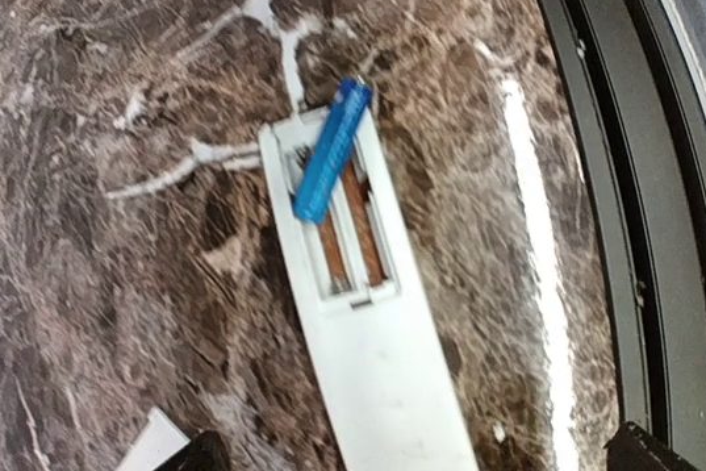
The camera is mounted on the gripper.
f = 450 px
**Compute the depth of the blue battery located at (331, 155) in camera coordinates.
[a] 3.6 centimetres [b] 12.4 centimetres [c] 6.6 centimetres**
[b] 12.4 centimetres

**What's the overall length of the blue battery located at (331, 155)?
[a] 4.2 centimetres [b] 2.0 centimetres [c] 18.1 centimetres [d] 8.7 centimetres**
[a] 4.2 centimetres

